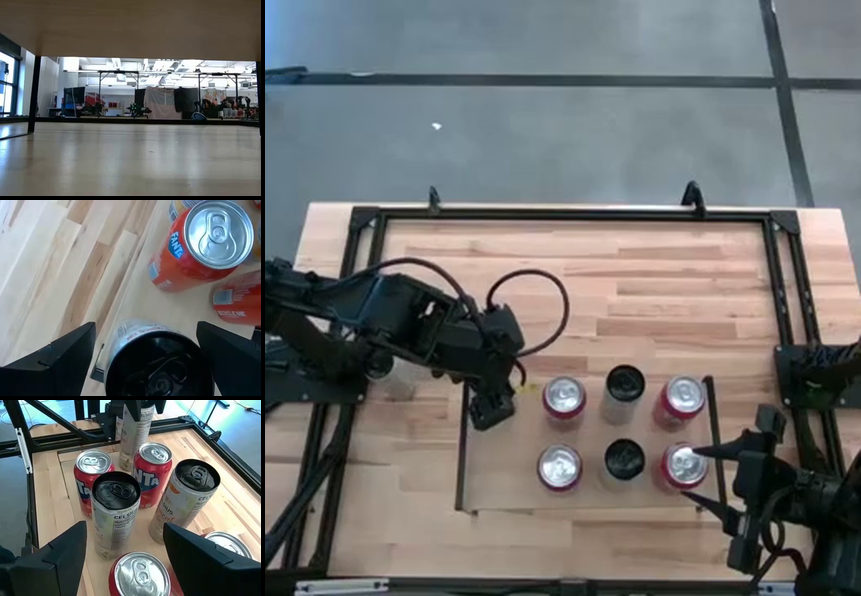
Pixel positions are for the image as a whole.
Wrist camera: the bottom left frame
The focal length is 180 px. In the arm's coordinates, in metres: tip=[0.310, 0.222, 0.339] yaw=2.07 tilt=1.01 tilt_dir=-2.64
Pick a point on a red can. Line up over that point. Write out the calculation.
Red can: pixel (141, 574)
Spot straight below the gripper: (124, 567)
Offset right in the picture ≈ 0.017 m
Offset up in the picture ≈ -0.006 m
Picture right, in the arm's axes = (cos(yaw), sin(yaw)) = (cos(2.07), sin(2.07)) = (-0.479, 0.878)
Picture up, in the arm's axes = (-sin(yaw), cos(yaw)) = (-0.878, -0.479)
Move = offset right × picture right + offset up × picture up = 0.017 × (-0.479, 0.878) + (-0.006) × (-0.878, -0.479) = (-0.003, 0.018) m
Goal = tip + move = (0.310, 0.222) + (-0.003, 0.018) = (0.307, 0.240) m
Length of the move = √((-0.003)² + 0.018²) = 0.018 m
Already lined up (within 0.02 m)? 0.018 < 0.02, so yes
